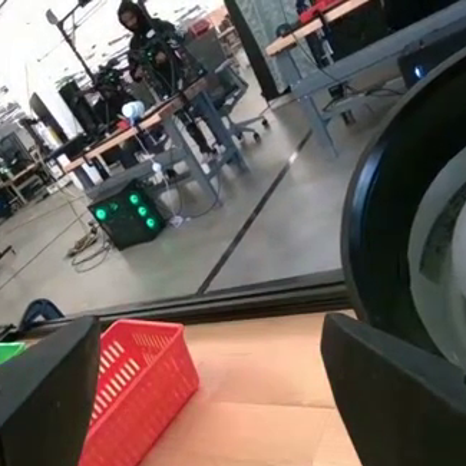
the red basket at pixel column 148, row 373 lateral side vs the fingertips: Left
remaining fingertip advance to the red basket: 8 inches
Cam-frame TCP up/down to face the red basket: Down
